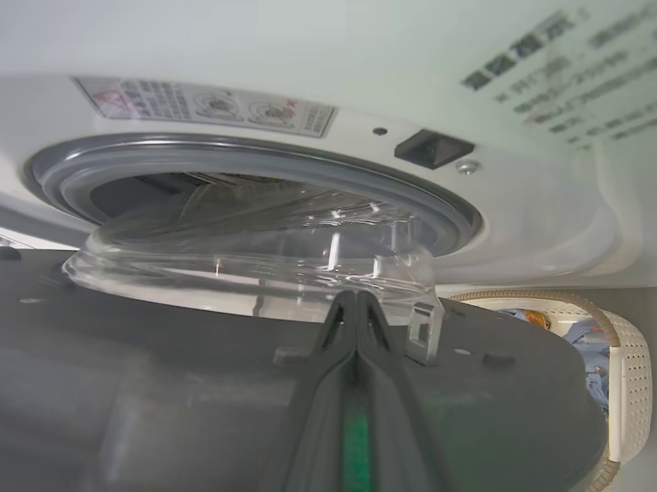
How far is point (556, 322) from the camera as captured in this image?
0.48 metres

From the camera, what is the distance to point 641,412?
0.31 m

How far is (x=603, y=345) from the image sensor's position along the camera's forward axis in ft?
1.32

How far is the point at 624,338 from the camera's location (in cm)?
33.2

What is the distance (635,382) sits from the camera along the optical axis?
0.31 meters
